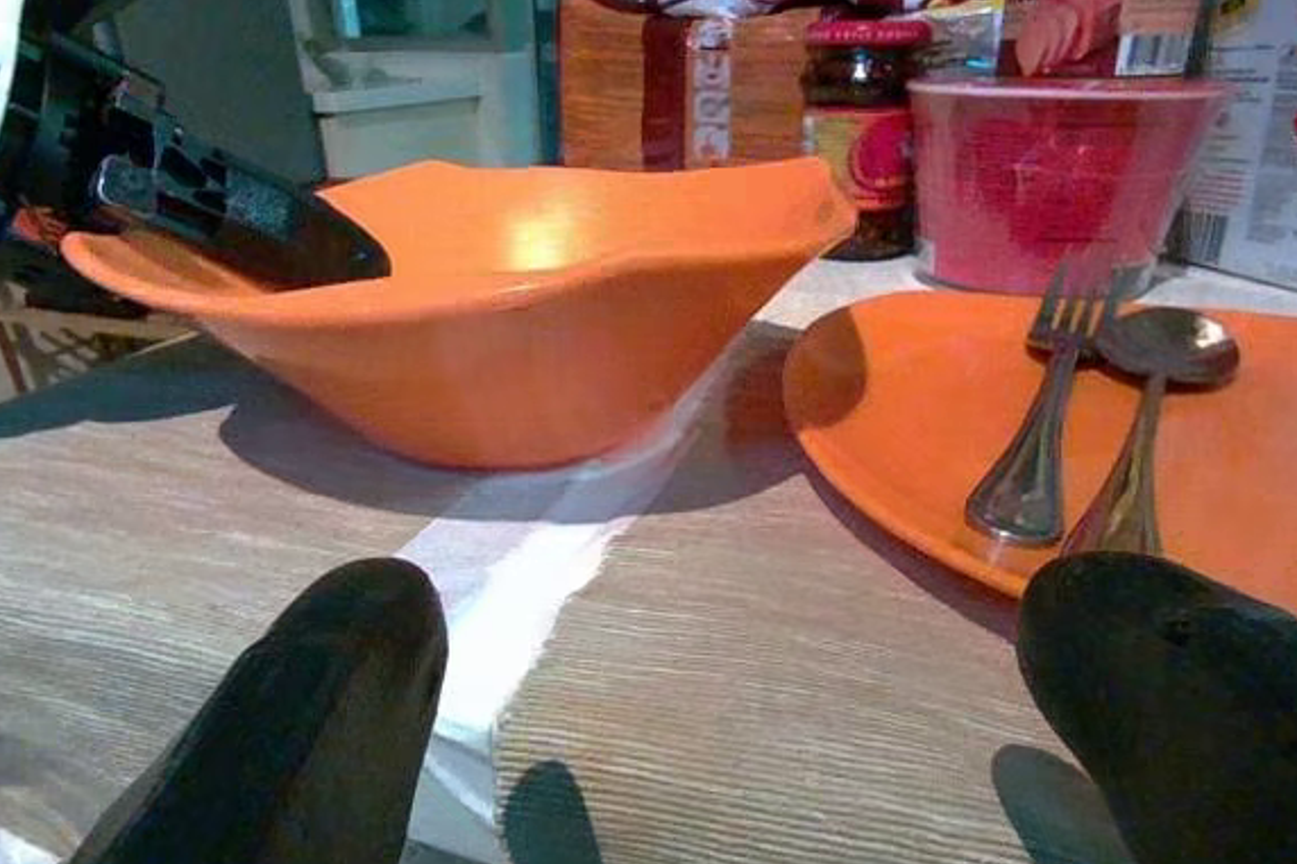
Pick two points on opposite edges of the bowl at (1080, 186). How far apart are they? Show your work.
Real size: about 10.4 cm
Edges: (916, 185), (1183, 187)
Size in the image = sqrt((1183 - 916)^2 + (187 - 185)^2) = 267 px
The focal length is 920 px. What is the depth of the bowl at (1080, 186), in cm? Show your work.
Depth = focal length * real size / size in the image = 920 * 10.4 / 267 = 35.8 cm
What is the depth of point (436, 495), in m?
0.217
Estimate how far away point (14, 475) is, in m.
0.226
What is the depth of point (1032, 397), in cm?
24.1
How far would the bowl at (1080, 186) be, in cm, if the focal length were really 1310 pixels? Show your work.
Depth = focal length * real size / size in the image = 1310 * 10.4 / 267 = 51.0 cm
